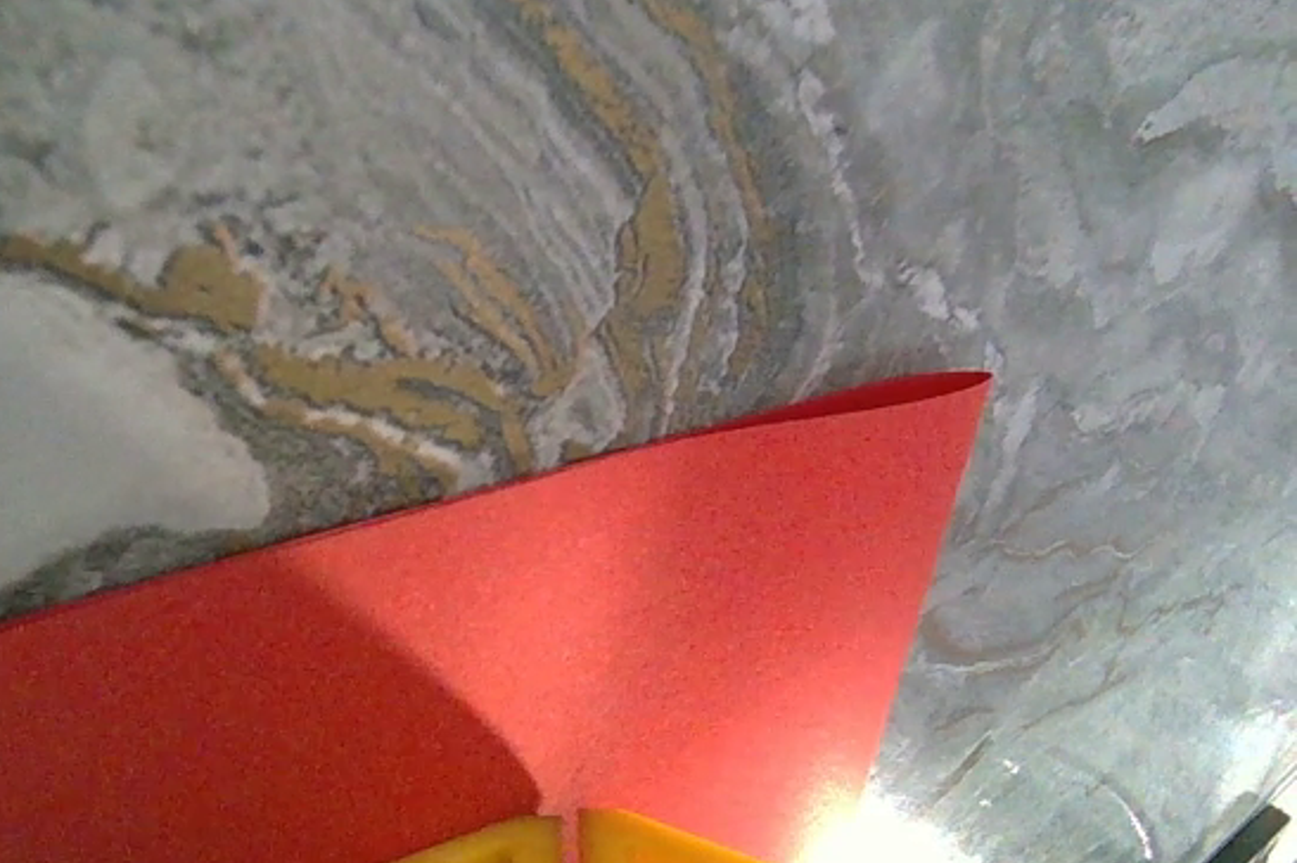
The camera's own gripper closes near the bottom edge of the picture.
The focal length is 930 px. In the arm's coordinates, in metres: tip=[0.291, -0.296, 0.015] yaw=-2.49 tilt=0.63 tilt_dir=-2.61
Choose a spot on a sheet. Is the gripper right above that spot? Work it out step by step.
Sheet: pixel (494, 629)
Where the gripper would land: (561, 859)
Offset right in the image ≈ -0.007 m
Offset up in the image ≈ 0.033 m
Image right, in the arm's axes = (cos(yaw), sin(yaw)) = (cos(-2.49), sin(-2.49)) = (-0.795, -0.606)
Image up, in the arm's axes = (-sin(yaw), cos(yaw)) = (0.606, -0.795)
Move = offset right × image right + offset up × image up = -0.007 × (-0.795, -0.606) + 0.033 × (0.606, -0.795) = (0.026, -0.022) m
Goal = tip + move = (0.291, -0.296) + (0.026, -0.022) = (0.317, -0.318) m
Length of the move = √(0.026² + (-0.022)²) = 0.034 m
Lined up (within 0.02 m)? 0.034 ≥ 0.02, so no
